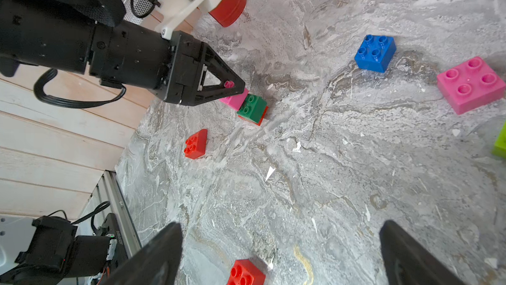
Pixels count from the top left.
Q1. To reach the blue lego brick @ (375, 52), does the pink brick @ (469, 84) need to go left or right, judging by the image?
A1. left

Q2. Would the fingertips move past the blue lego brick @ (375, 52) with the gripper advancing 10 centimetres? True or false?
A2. false

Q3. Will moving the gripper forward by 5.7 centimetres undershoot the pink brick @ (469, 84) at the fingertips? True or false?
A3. true

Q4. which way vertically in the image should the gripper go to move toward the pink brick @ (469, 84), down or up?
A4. up

